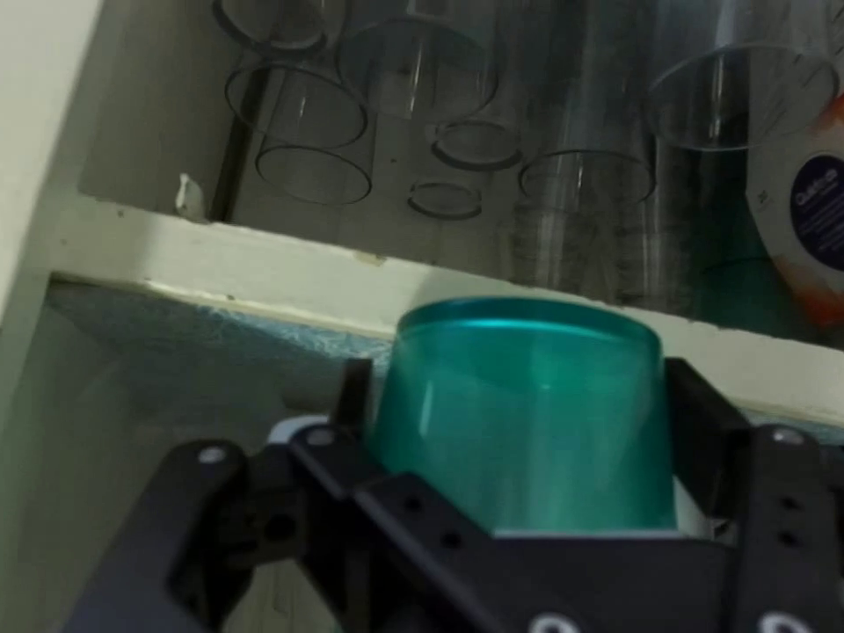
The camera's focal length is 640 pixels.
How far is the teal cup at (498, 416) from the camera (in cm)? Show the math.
Actual size ≈ 6.4 cm
Opposite edges: (377, 416), (667, 416)
Size in the image = 667 - 377 = 290 px
Depth = focal length × actual size / size in the image = 640 × 6.4 / 290 = 14.1 cm
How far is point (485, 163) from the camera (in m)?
0.424
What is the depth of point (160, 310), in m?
0.196
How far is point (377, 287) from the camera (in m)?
0.182
